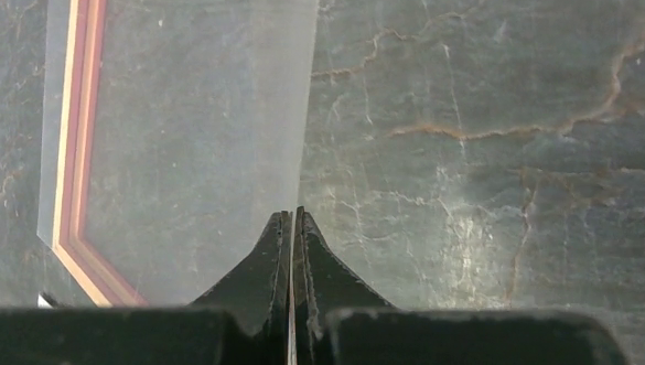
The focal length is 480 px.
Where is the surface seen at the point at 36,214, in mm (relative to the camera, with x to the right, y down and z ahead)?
(-314, 35, 506)

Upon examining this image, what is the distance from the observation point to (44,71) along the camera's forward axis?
463 millimetres

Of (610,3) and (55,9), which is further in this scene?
(55,9)

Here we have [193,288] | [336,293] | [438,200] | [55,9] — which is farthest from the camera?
[55,9]

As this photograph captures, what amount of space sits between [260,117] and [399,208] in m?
0.10

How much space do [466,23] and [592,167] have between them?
0.07 m

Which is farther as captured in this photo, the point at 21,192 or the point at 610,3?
the point at 21,192

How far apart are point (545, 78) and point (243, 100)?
15.7 centimetres

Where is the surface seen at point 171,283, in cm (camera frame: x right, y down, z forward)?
(-10.4, 7.0, 32.4)

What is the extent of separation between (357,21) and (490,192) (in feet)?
0.30

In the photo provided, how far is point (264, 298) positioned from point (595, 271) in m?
0.12

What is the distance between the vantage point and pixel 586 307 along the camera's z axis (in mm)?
158

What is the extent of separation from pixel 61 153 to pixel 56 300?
6.95 inches

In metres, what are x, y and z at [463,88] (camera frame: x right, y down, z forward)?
(0.052, -0.035, 0.179)

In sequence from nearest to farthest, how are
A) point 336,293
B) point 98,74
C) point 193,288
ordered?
point 336,293
point 193,288
point 98,74

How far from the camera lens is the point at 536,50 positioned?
0.16 metres

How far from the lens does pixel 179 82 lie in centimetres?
30.4

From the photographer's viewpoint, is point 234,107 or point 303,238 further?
point 234,107

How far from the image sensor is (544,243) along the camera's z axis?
16.5 cm

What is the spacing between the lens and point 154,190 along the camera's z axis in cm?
33.2

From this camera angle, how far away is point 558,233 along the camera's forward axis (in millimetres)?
162

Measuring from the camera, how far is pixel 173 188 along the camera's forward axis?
31.5 cm

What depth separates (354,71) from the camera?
0.694ft
